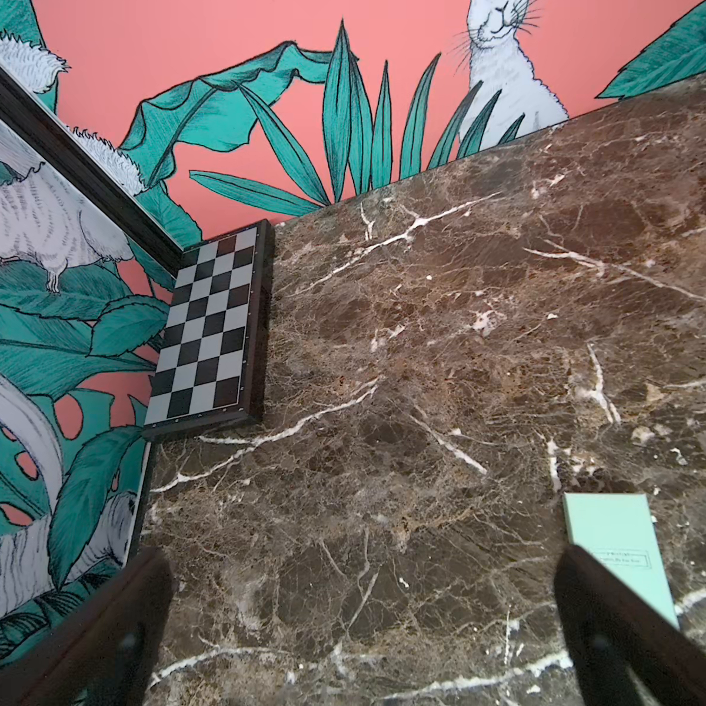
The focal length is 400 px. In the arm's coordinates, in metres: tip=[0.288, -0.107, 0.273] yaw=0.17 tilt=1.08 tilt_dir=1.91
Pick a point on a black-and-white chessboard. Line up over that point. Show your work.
Black-and-white chessboard: at (206, 383)
Where the gripper would land: (464, 604)
Gap right in the picture ~ -0.262 m
Gap up in the picture ~ 0.210 m
Picture right, in the arm's axes = (cos(yaw), sin(yaw)) = (cos(0.17), sin(0.17)) = (0.986, 0.169)
Picture up, in the arm's axes = (-sin(yaw), cos(yaw)) = (-0.169, 0.986)
Move = gap right * picture right + gap up * picture up = -0.262 * (0.986, 0.169) + 0.210 * (-0.169, 0.986) = (-0.294, 0.163) m
Target = tip + move = (0.288, -0.107) + (-0.294, 0.163) = (-0.006, 0.056) m
Distance to move = sqrt((-0.294)**2 + 0.163**2) = 0.336 m
Lined up before moving (within 0.02 m)? 0.336 >= 0.02, so no
